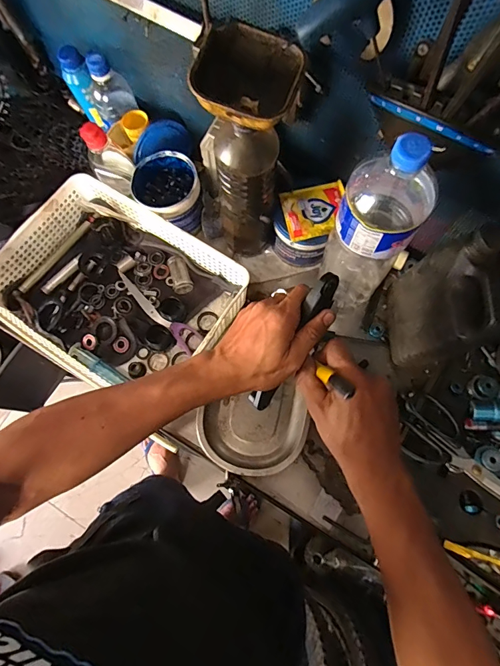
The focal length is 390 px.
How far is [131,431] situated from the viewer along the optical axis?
367mm

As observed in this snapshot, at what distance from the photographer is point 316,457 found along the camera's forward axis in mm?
549

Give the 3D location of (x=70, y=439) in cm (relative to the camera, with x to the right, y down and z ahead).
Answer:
(-16.2, 9.5, 34.9)

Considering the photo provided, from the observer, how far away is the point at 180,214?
0.59 m

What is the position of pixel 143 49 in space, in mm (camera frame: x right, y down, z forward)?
(-145, -386, 529)

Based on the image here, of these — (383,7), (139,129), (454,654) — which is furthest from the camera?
(139,129)

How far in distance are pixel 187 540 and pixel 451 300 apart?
40.8cm

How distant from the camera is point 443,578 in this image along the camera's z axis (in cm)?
32.1

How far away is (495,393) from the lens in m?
0.51

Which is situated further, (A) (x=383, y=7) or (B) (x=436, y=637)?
(A) (x=383, y=7)

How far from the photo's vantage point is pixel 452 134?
359 millimetres

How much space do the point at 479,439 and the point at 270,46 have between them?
1.684 feet

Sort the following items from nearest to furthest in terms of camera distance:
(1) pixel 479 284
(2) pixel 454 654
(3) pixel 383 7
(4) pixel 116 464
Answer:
(2) pixel 454 654
(3) pixel 383 7
(1) pixel 479 284
(4) pixel 116 464

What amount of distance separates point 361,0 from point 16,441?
0.44 meters

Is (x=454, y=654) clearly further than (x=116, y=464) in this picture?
No

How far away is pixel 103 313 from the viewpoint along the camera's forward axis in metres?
0.61

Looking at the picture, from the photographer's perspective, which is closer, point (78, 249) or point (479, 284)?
point (479, 284)

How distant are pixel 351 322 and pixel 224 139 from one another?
0.33m

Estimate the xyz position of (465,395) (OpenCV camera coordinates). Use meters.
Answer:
(0.290, 0.084, 0.522)

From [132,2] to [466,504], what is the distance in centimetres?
71.4

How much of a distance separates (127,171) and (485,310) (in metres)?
0.54

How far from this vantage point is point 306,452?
55.0 cm

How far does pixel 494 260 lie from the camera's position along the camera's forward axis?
424 millimetres
